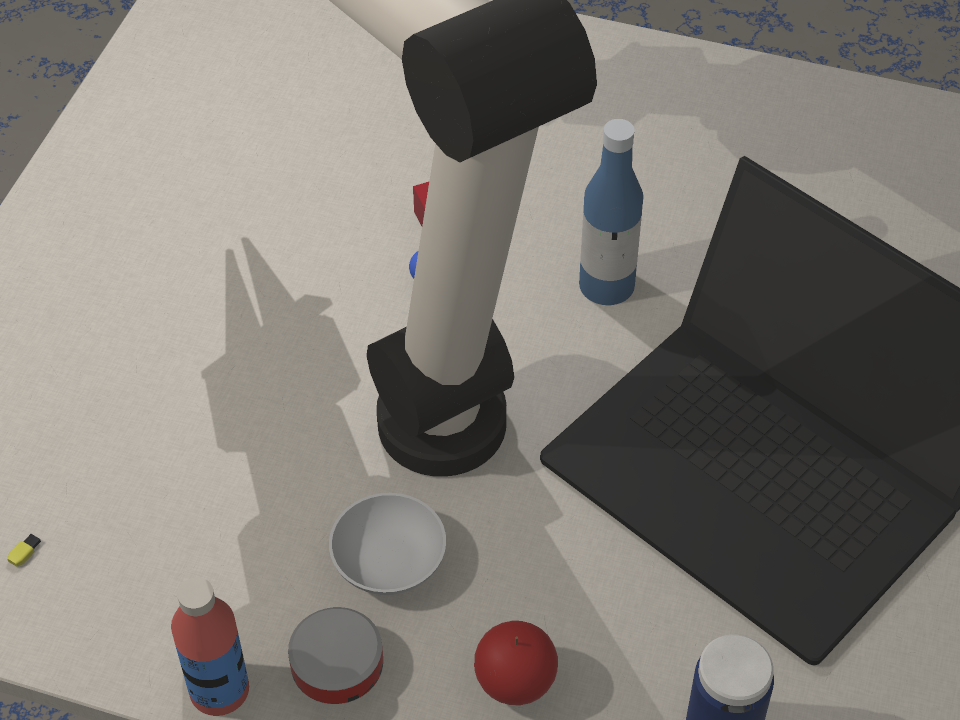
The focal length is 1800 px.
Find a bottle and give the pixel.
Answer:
(611, 221)

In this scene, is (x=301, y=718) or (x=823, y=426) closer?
(x=301, y=718)

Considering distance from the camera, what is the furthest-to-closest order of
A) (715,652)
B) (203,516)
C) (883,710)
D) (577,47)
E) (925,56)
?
(925,56) > (203,516) > (883,710) > (715,652) > (577,47)

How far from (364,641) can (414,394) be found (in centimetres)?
23.3

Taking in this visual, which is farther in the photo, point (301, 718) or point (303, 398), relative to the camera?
point (303, 398)

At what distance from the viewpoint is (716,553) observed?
171.0 centimetres

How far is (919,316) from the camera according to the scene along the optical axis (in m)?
1.686

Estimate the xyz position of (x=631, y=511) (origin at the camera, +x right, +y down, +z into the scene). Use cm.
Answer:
(14.7, 14.7, 174.0)

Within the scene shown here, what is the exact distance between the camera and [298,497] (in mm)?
1766

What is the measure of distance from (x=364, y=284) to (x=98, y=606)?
0.462 meters

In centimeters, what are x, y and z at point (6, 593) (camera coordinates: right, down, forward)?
(-44.8, 22.1, 170.0)

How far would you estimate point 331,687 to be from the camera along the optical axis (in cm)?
160.1

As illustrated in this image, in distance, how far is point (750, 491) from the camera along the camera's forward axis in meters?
1.753

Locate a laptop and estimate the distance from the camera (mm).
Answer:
[787, 419], 1806 mm

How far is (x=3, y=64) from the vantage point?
3043mm

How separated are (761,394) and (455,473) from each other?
1.063 ft

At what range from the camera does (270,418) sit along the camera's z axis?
5.992ft

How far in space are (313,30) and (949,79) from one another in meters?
1.287

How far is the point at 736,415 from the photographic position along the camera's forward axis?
71.30 inches
